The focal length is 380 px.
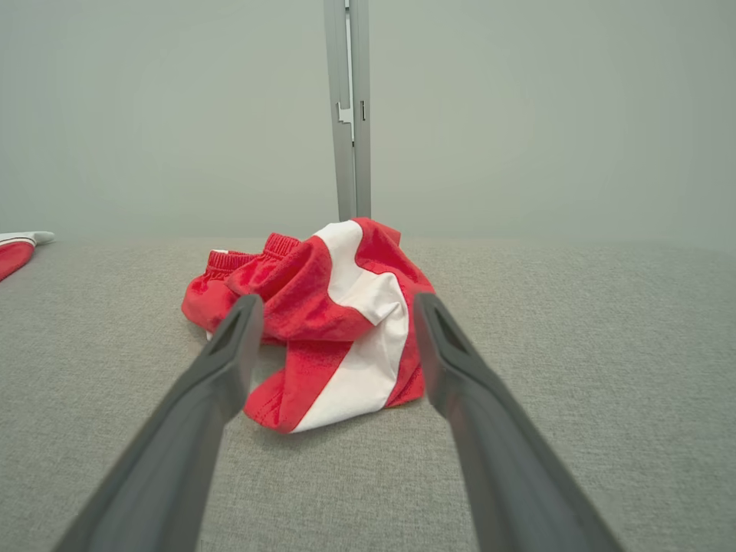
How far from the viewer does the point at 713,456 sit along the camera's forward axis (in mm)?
225

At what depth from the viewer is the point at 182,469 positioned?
0.190ft

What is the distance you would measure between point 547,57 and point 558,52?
0.059 feet

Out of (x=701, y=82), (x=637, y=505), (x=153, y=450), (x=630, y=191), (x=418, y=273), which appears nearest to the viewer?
(x=153, y=450)

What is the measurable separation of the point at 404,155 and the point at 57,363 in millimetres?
656

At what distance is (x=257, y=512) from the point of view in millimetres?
194

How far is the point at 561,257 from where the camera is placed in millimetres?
439

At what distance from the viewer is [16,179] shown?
2.664 ft

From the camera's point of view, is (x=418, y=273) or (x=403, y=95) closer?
(x=418, y=273)

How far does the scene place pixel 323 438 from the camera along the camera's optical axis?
22.9 centimetres

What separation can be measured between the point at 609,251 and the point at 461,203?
0.374 metres

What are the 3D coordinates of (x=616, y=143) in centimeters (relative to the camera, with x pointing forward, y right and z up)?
(71.8, 44.0, 23.5)

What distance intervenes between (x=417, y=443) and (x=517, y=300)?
0.179 metres

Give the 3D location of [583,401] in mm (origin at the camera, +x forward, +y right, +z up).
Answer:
(256, 136, -80)

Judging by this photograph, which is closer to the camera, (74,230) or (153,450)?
(153,450)

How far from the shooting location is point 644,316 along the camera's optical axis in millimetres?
338

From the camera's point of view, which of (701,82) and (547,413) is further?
(701,82)

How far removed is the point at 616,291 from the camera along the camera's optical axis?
371mm

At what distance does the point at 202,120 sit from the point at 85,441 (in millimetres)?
681

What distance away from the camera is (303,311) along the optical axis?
0.233m

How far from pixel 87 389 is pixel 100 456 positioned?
0.067 metres

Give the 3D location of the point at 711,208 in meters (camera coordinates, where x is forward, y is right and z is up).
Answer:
(0.755, 0.633, 0.126)

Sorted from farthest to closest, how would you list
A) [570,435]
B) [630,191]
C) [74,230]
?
1. [74,230]
2. [630,191]
3. [570,435]
